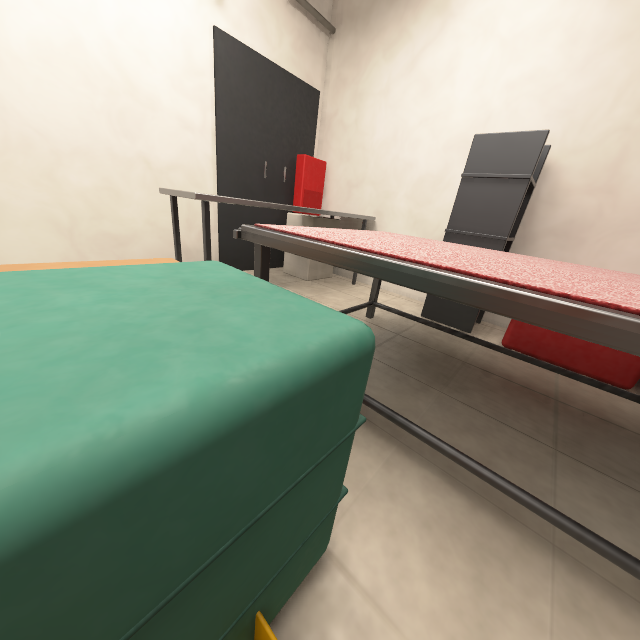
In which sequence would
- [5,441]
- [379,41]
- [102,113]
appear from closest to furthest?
[5,441]
[102,113]
[379,41]

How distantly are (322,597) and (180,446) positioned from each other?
82.6cm

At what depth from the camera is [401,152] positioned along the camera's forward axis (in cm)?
339.6

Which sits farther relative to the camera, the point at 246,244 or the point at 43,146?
the point at 246,244

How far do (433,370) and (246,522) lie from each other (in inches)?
72.45

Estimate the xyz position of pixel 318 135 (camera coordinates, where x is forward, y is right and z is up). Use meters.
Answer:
(4.159, -0.024, 2.943)

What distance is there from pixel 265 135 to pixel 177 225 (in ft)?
6.515

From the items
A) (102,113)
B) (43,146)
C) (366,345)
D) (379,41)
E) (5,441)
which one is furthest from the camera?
(379,41)

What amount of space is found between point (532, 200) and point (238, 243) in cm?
351.4

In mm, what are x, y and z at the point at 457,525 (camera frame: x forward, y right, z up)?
(960, 506, -757)

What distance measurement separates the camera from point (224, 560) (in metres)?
0.385

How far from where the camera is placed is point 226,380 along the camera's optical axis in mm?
316

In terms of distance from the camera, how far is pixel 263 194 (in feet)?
12.372

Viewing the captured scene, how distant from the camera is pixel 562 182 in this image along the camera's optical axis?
2494mm

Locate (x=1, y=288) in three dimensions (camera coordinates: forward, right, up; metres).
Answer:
(0.466, -0.569, 0.056)

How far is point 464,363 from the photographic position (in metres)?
2.123

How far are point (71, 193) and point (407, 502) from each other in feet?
11.410

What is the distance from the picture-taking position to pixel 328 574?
0.784 m

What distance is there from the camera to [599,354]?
2.078 metres

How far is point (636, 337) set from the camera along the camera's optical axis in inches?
22.40

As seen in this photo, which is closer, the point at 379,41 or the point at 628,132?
the point at 628,132

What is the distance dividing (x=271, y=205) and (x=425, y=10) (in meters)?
2.937
